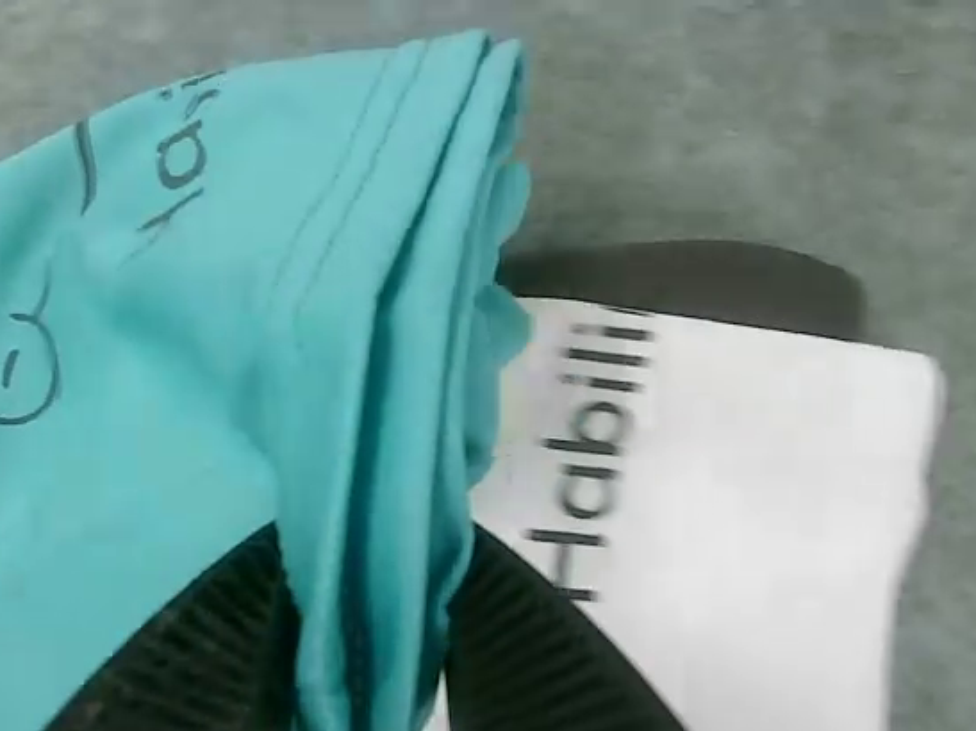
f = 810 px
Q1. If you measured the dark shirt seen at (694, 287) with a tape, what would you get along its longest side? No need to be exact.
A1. A ruler laid along the dark shirt seen at (694, 287) would read about 4 inches.

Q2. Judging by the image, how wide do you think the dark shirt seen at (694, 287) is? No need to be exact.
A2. To grasp the dark shirt seen at (694, 287), the gripper must open about 1 inch.

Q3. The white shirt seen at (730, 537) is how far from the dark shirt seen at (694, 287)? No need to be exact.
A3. Measured point to point, the dark shirt seen at (694, 287) and the white shirt seen at (730, 537) are 3 inches apart.

